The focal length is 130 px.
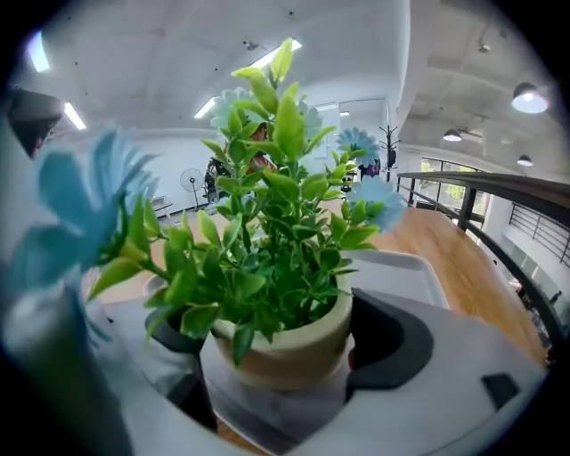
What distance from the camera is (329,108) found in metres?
2.108

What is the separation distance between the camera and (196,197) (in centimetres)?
444.2

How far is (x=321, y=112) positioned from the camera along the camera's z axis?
2.239 m

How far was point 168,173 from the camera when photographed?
3.644 metres

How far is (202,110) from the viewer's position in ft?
8.349

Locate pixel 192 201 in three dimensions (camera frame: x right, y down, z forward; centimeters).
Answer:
(-337.6, -89.7, 449.9)

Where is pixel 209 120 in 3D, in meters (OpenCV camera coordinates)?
(-2.680, -3.859, 3.867)

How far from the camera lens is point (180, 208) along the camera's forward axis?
4211mm

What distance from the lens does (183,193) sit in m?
4.199

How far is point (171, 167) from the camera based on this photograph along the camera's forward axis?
3669mm
